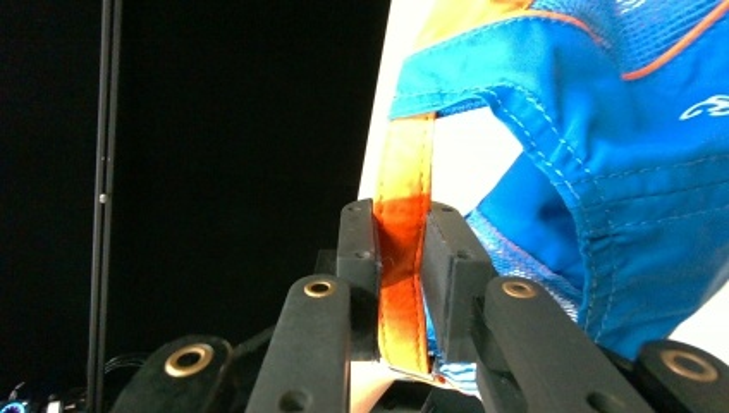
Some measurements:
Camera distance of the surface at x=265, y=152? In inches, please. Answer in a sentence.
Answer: The camera is separated from the surface at x=265, y=152 by 44.9 inches.
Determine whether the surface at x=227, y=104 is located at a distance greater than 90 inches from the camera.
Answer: No.
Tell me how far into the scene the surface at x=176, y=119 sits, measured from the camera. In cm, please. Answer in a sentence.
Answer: The surface at x=176, y=119 sits 101.9 centimetres from the camera.
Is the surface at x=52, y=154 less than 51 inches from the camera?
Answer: Yes.
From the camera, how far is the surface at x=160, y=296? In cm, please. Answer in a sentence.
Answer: The surface at x=160, y=296 lies at roughly 114.2 centimetres from the camera.
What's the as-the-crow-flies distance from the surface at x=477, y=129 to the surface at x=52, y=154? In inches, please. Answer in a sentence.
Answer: distance from the surface at x=477, y=129 to the surface at x=52, y=154 is roughly 40.9 inches
